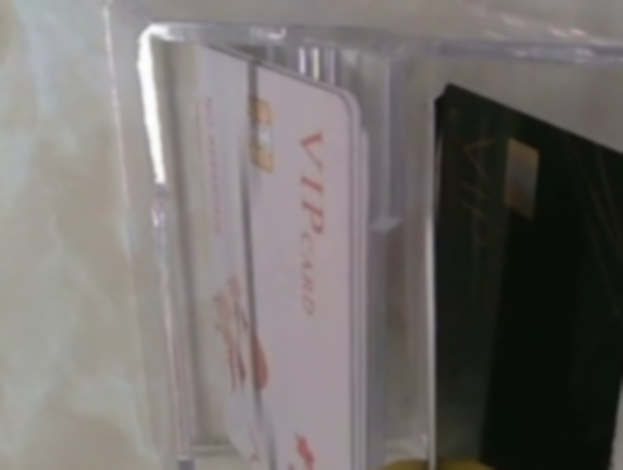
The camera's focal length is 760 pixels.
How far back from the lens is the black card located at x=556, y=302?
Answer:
~109 mm
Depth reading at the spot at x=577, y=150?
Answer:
~99 mm
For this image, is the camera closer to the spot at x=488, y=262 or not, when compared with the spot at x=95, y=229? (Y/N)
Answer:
Y
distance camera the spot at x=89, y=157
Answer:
~161 mm
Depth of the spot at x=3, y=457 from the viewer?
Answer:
~190 mm
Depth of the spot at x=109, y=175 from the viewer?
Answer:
~162 mm
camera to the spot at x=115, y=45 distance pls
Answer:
~152 mm
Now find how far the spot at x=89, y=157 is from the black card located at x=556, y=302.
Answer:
~99 mm
